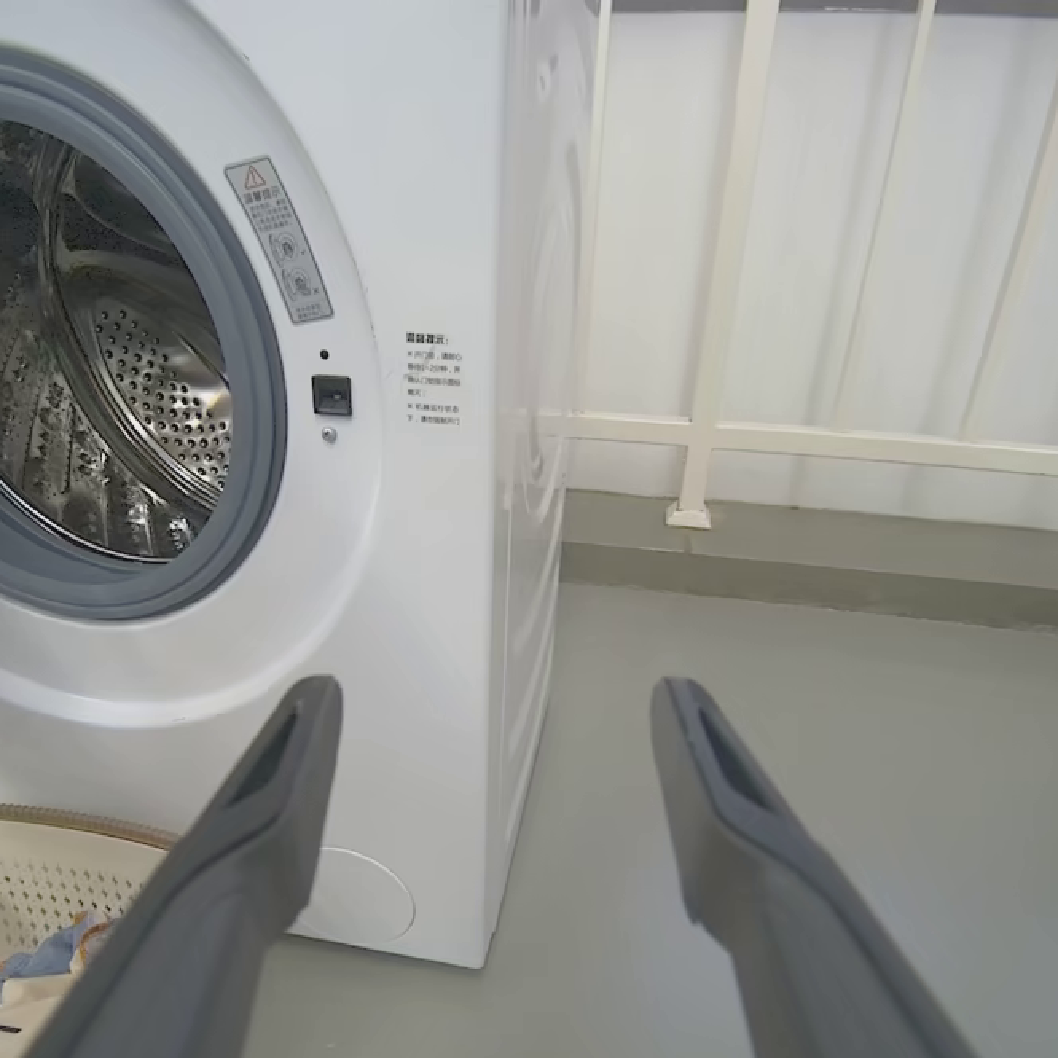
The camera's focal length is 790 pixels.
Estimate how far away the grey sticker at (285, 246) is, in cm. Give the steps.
Actual size: about 7.9 cm
Edges: (247, 163), (318, 319)
Apparent size = sqrt((318 - 247)^2 + (319 - 163)^2) = 171 px
Depth = focal length * actual size / apparent size = 790 * 7.9 / 171 = 36.5 cm
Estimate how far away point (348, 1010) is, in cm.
56.7
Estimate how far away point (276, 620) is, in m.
0.488
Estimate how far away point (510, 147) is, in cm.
34.5
